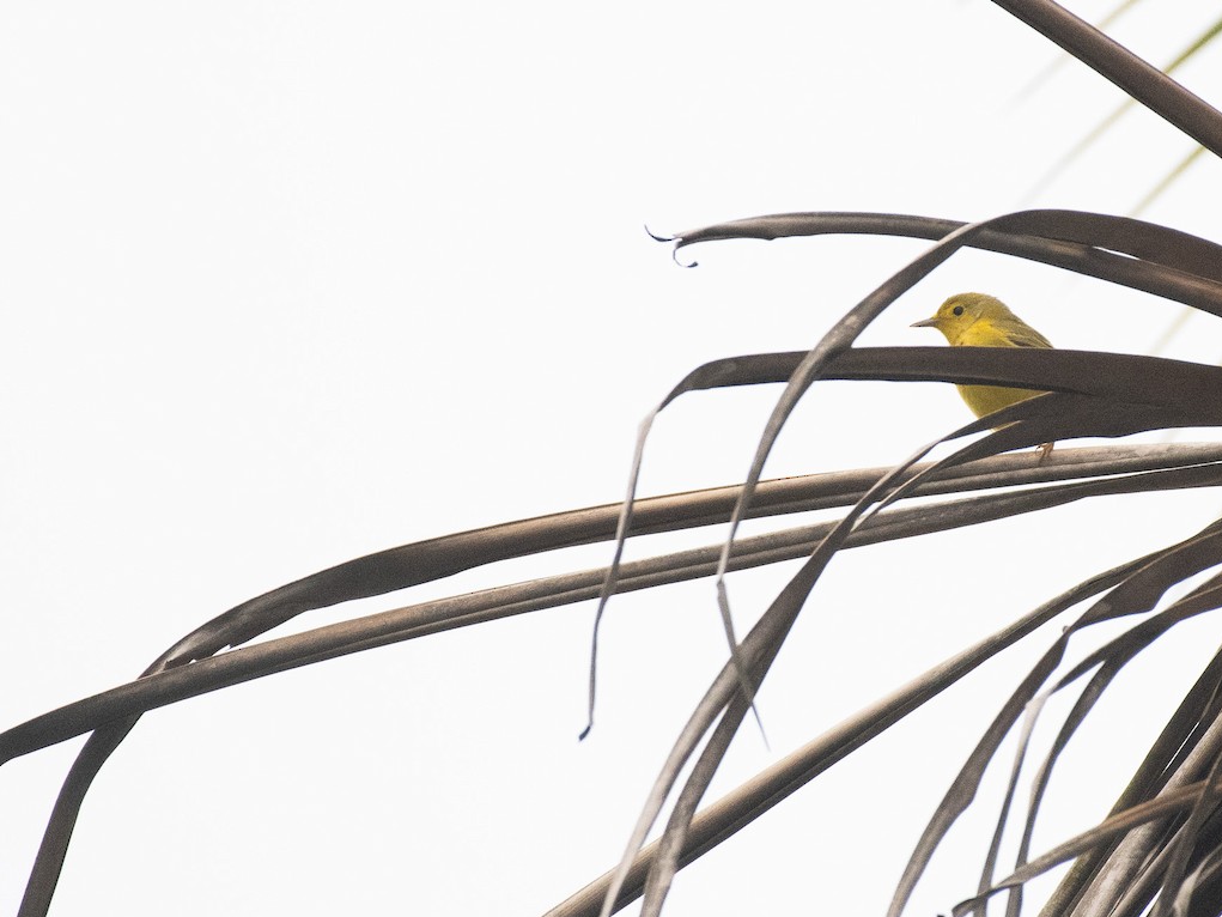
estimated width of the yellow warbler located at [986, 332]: 5 cm
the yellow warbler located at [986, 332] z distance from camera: 113 cm
